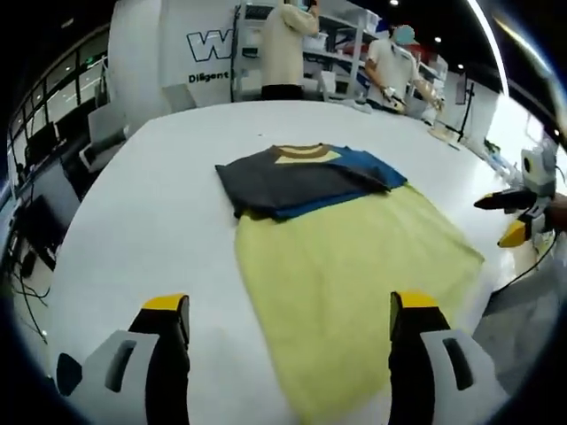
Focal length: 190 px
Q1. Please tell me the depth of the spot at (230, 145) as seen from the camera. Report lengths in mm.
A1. The spot at (230, 145) has a depth from the camera of 412 millimeters.

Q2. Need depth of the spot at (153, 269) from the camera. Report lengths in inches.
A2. The depth of the spot at (153, 269) is 6.7 inches.

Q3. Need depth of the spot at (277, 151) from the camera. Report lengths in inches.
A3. From the viewpoint of this photo, the spot at (277, 151) is 14.8 inches away.

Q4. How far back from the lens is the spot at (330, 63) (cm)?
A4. Relative to the camera, the spot at (330, 63) sits at a depth of 223.8 centimeters.

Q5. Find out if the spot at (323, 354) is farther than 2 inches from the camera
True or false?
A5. True.

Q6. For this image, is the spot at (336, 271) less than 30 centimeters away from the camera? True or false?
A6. True.

